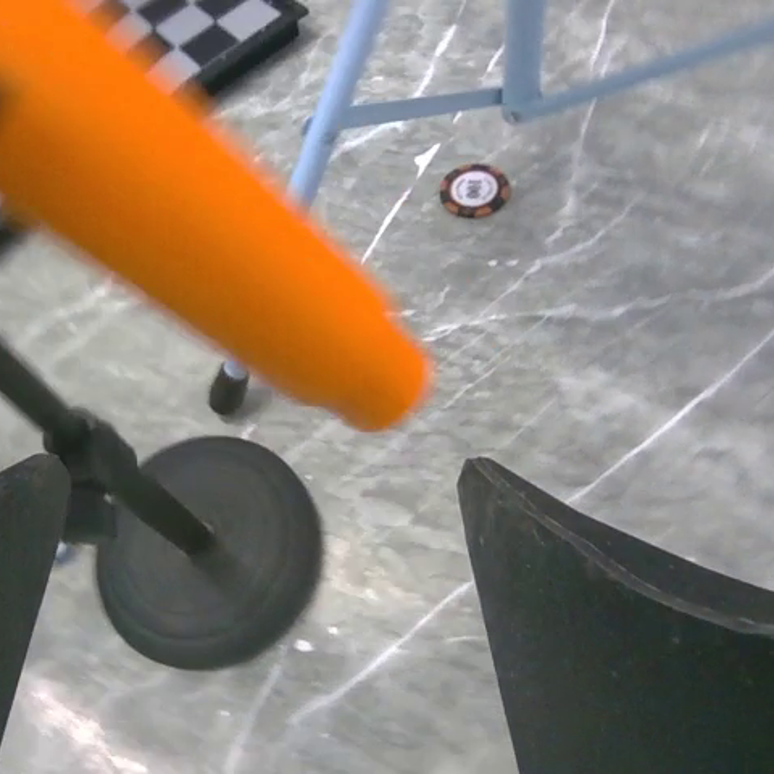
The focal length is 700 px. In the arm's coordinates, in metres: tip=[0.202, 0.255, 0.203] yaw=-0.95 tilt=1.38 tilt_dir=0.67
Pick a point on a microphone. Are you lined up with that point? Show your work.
Microphone: pixel (137, 178)
Spot straight below the gripper: (378, 630)
Gap right in the picture ≈ 0.000 m
Gap up in the picture ≈ 0.019 m
Picture right, in the arm's axes = (cos(yaw), sin(yaw)) = (cos(-0.95), sin(-0.95)) = (0.582, -0.813)
Picture up, in the arm's axes = (-sin(yaw), cos(yaw)) = (0.813, 0.582)
Move = gap right × picture right + gap up × picture up = 0.000 × (0.582, -0.813) + 0.019 × (0.813, 0.582) = (0.015, 0.011) m
New position = tip + move = (0.202, 0.255) + (0.015, 0.011) = (0.217, 0.266) m
Length of the move = √(0.015² + 0.011²) = 0.019 m
Lined up (within 0.02 m)? 0.019 < 0.02, so yes
